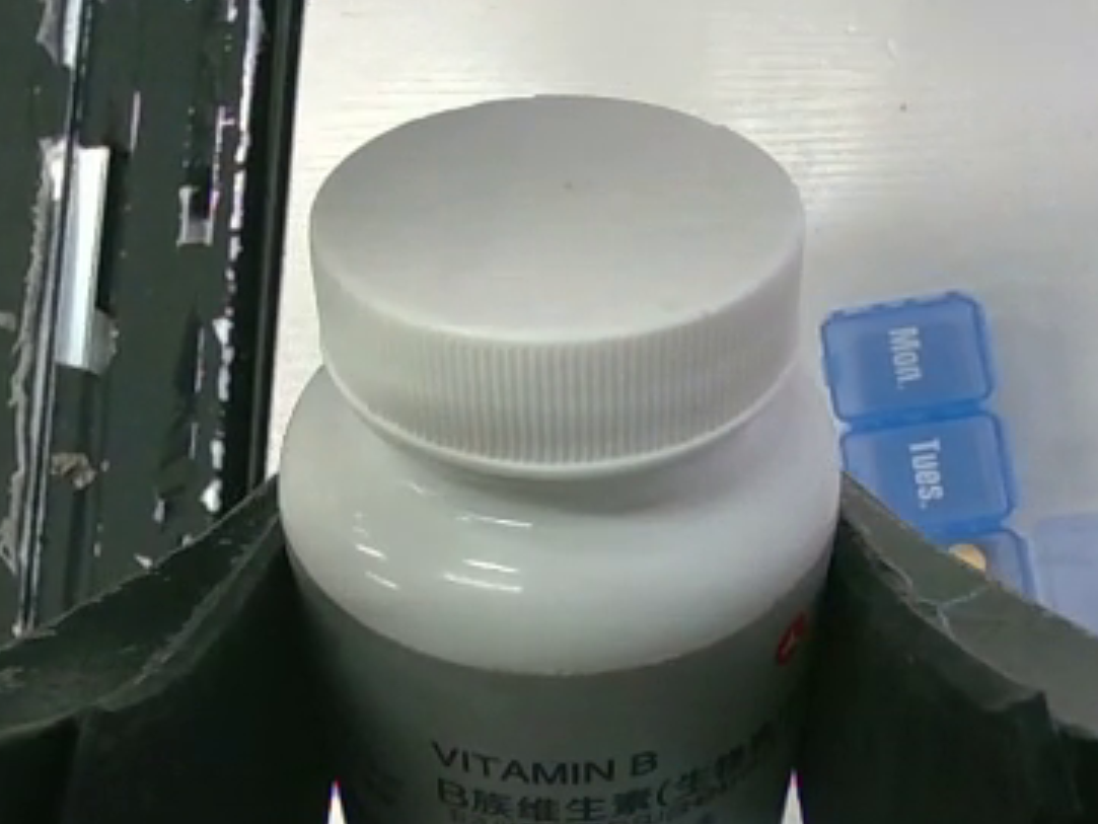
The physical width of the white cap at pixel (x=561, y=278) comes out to 0.035 metres.
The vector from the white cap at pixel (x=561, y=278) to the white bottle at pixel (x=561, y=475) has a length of 0.014 metres.
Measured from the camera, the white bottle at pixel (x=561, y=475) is 0.083 metres away.
